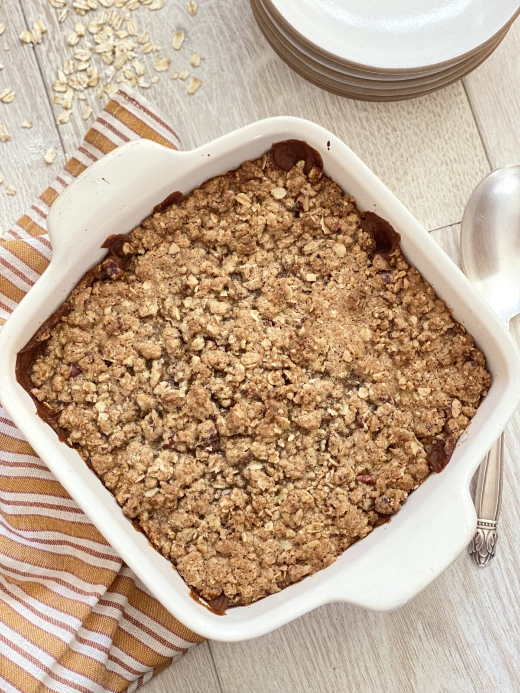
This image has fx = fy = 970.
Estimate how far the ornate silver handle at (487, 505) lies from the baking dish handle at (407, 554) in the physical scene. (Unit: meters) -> 0.101m
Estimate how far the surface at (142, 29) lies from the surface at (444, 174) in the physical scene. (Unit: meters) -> 0.216m
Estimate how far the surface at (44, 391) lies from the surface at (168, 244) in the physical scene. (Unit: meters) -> 0.111m
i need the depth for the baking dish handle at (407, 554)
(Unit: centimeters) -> I'd say 53.4cm.
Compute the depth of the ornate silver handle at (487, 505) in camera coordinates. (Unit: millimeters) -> 612mm or so.
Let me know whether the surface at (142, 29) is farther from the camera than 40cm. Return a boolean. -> true
